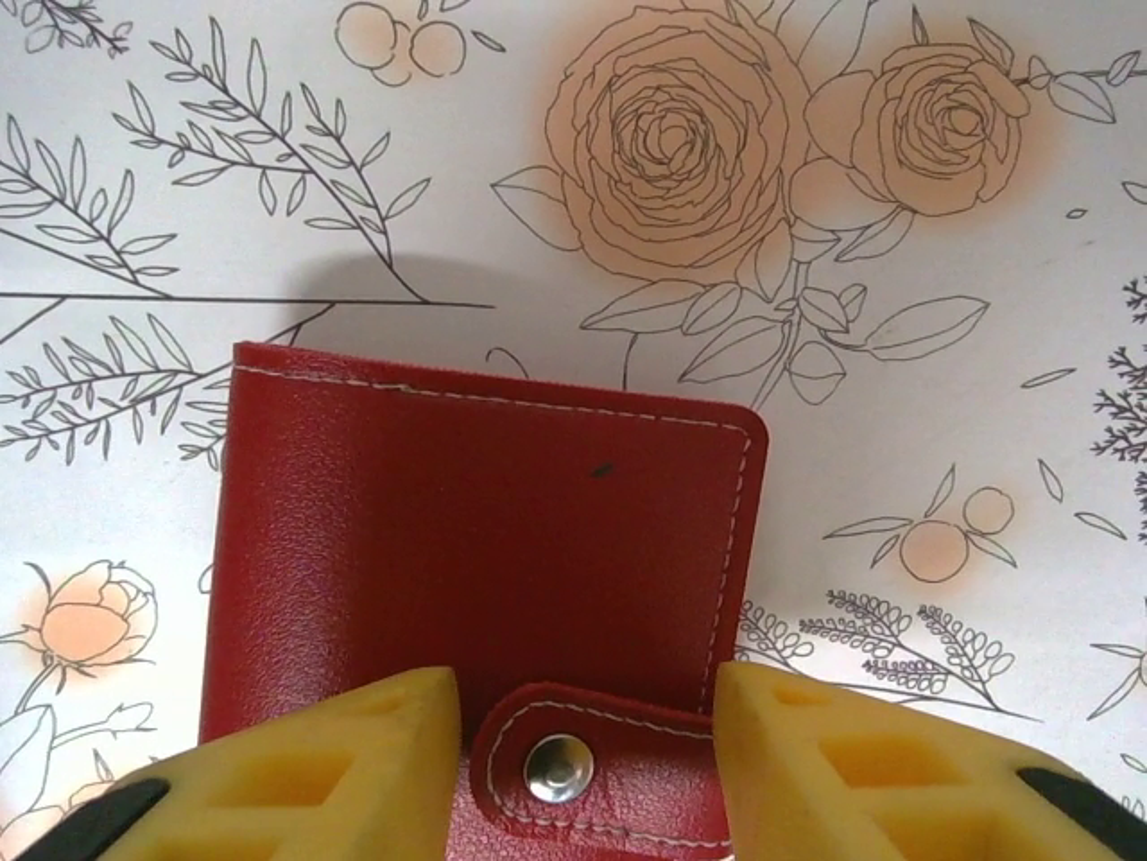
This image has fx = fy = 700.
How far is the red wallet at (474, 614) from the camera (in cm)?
9.5
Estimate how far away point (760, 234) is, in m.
0.11
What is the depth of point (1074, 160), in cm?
10.9
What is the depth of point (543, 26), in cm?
10.3
